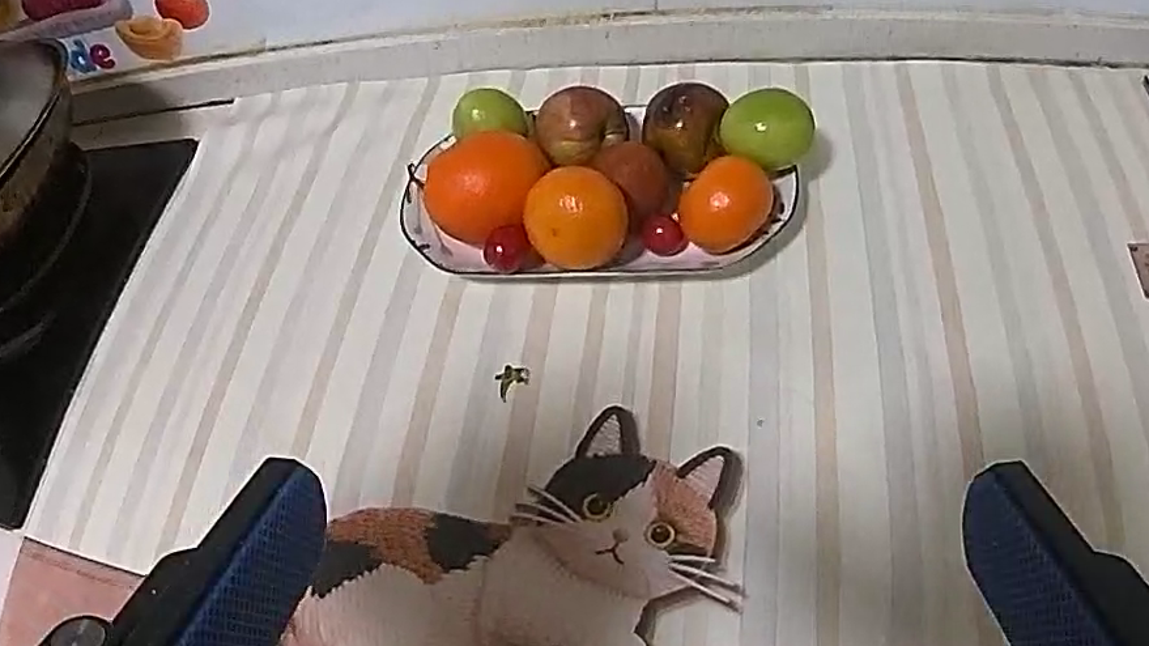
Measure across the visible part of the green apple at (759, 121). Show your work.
Real size ~ 5.9 cm
Edges: (728, 107), (811, 145)
Apparent size = sqrt((811 - 728)**2 + (145 - 107)**2) = 91 px
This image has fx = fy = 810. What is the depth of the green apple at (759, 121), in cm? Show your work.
Depth = focal length * real size / apparent size = 810 * 5.9 / 91 = 52.5 cm
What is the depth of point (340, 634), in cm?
38.9
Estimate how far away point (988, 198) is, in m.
0.54
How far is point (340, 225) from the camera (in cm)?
59.3
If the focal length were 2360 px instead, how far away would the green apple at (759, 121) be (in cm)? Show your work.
Depth = focal length * real size / apparent size = 2360 * 5.9 / 91 = 153.0 cm
